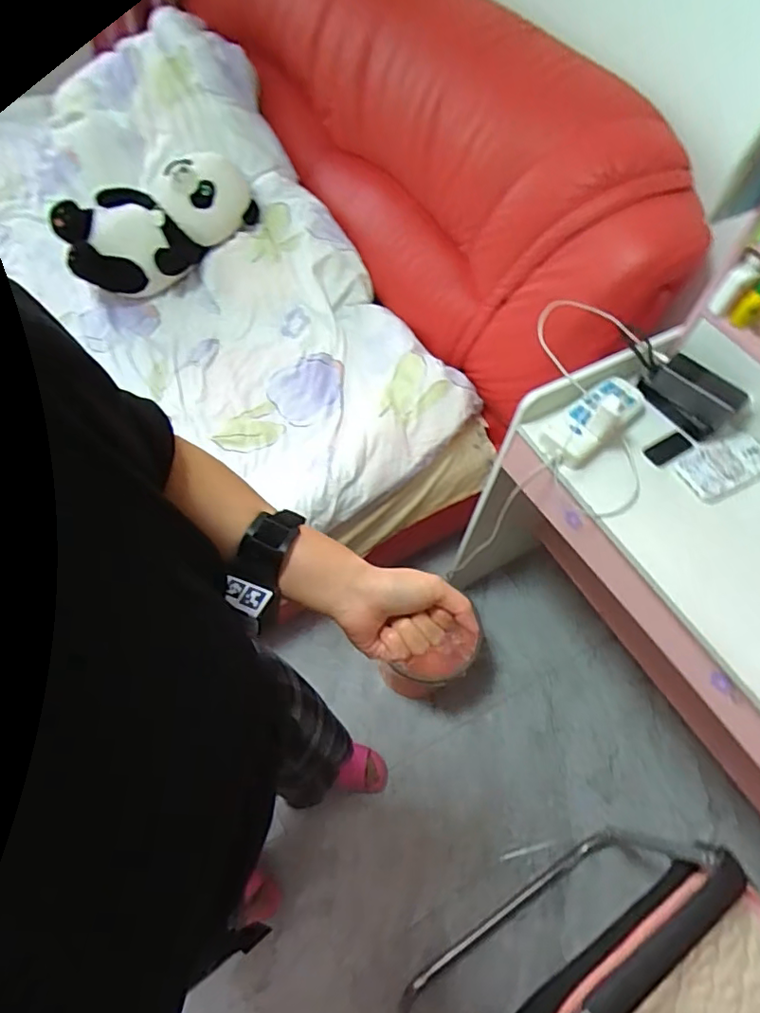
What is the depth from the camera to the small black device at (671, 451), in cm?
89.7
